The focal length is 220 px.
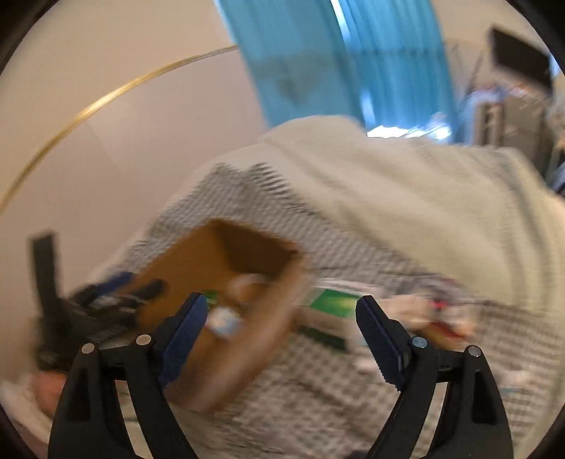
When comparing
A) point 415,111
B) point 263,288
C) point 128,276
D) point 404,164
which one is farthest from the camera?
point 415,111

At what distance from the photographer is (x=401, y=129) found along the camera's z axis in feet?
6.511

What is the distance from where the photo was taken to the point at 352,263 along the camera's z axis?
0.415 metres

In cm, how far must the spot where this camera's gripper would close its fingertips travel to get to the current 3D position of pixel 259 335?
14.6

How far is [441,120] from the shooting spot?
48.43 inches

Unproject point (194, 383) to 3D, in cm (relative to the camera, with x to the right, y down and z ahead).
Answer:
(-9.6, 16.1, 18.4)

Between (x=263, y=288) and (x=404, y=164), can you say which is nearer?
(x=263, y=288)

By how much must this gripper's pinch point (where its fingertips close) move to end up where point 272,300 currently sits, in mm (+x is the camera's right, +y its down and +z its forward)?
(-13, 41, 124)

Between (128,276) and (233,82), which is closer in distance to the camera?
(128,276)

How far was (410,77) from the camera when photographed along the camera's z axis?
1.456 metres

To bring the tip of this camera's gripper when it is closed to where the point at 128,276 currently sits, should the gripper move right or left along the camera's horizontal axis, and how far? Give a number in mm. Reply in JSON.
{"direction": "left", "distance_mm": 206}

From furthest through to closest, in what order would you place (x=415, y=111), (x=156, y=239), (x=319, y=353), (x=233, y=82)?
1. (x=415, y=111)
2. (x=233, y=82)
3. (x=156, y=239)
4. (x=319, y=353)

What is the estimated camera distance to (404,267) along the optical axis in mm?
363

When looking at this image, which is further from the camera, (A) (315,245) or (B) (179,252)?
(A) (315,245)

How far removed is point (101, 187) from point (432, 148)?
3.598 feet

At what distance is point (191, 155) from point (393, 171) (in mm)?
706

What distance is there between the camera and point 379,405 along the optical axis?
0.703 feet

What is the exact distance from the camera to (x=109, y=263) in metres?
0.483

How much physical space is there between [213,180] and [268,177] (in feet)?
0.534

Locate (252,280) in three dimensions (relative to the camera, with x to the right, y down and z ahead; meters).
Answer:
(-0.062, 0.091, 0.444)

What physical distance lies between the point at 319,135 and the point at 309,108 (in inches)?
28.12

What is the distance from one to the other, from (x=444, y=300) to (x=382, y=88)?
2417mm

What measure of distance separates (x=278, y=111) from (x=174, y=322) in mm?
1275

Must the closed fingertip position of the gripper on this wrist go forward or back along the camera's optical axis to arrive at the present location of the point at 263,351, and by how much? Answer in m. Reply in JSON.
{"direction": "forward", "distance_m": 0.137}

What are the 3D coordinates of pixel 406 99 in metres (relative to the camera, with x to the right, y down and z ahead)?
(1.312, -1.444, 1.673)

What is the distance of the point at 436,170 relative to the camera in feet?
1.668

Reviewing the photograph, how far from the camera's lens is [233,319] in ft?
1.225
